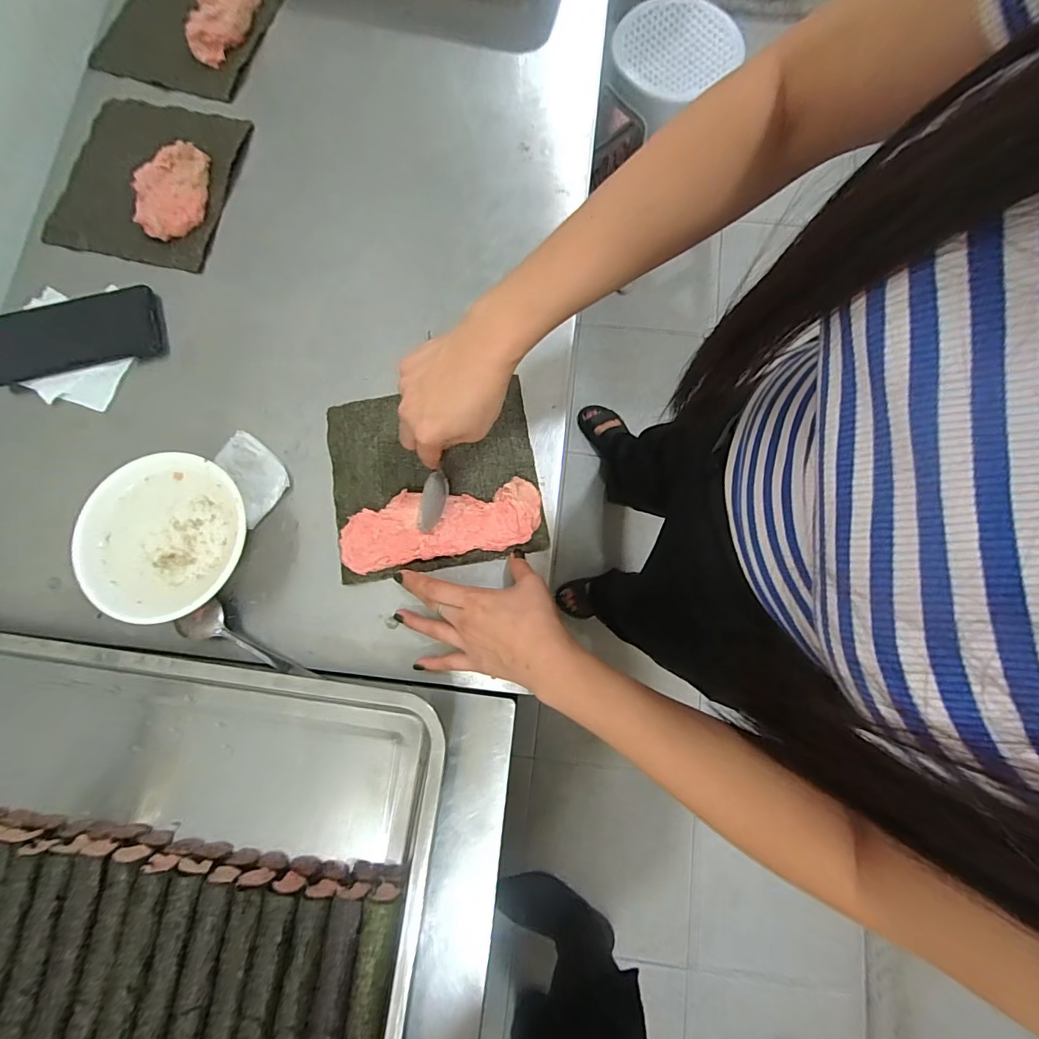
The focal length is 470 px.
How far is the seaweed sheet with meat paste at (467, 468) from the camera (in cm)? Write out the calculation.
Edge pixels: (332, 494), (534, 457)
True size ≈ 19.5 cm
Size in pixels = √((534 - 332)² + (494 - 457)²) = 205 px
Distance from the camera = focal length × true size / size in pixels = 470 × 19.5 / 205 = 44.7 cm
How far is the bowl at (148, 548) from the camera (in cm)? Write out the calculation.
Edge pixels: (71, 538), (246, 538)
True size ≈ 15.9 cm
Size in pixels = 246 - 71 = 175 px
Distance from the camera = focal length × true size / size in pixels = 470 × 15.9 / 175 = 42.7 cm
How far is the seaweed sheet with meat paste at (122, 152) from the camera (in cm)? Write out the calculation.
Edge pixels: (72, 166), (226, 200)
True size ≈ 17.2 cm
Size in pixels = √((226 - 72)² + (200 - 166)²) = 158 px
Distance from the camera = focal length × true size / size in pixels = 470 × 17.2 / 158 = 51.2 cm
